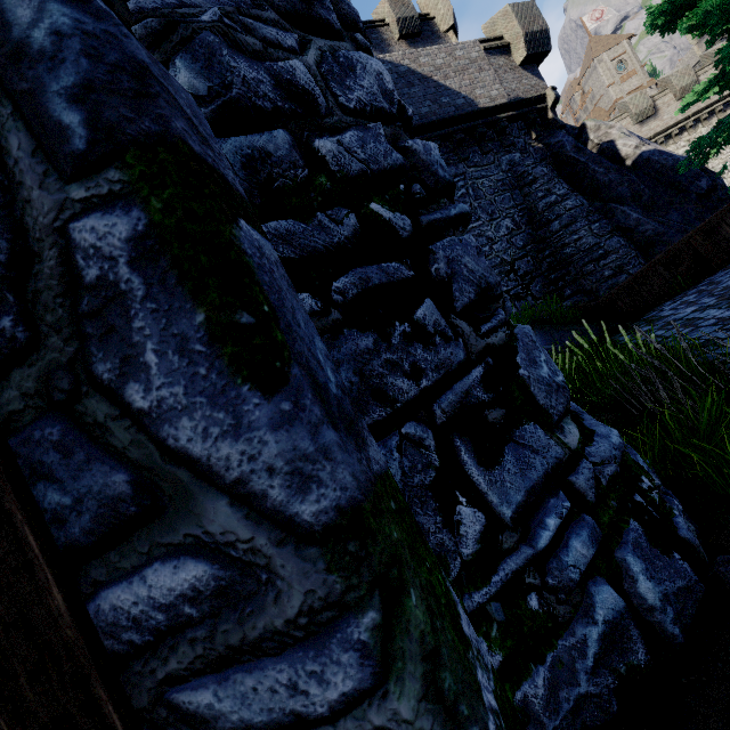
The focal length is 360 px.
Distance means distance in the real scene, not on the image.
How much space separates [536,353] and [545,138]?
49.8ft

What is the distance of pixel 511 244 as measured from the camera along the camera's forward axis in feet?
40.3

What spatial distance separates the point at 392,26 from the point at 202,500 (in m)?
23.0

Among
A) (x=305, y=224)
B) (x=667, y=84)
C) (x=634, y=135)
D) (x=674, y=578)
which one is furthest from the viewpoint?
(x=667, y=84)

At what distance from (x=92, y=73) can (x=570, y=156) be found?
16.3 m

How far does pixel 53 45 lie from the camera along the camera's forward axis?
702mm

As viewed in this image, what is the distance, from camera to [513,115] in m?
12.8

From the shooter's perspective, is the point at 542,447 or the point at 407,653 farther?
the point at 542,447

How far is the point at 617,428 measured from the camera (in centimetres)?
383

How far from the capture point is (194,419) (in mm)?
682

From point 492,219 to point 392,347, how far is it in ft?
40.6

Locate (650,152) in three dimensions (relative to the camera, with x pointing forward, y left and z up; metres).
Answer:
(13.14, -10.29, 7.66)

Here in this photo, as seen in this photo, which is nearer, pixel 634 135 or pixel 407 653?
pixel 407 653

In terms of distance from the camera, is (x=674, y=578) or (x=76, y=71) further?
(x=674, y=578)

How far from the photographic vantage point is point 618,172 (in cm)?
1264

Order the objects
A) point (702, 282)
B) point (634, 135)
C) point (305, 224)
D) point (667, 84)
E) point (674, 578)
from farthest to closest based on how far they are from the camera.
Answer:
point (667, 84) > point (634, 135) > point (702, 282) > point (674, 578) > point (305, 224)

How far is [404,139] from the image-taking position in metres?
2.26

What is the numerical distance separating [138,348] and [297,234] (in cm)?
102

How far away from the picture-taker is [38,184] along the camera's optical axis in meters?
0.71

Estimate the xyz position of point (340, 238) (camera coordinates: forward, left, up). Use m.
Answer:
(1.64, 0.11, 0.57)

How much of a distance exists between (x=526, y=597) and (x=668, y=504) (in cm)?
118

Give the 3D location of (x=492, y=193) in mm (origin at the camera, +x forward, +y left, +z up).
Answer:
(12430, -4331, 5846)

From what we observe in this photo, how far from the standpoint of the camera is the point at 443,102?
11.9m
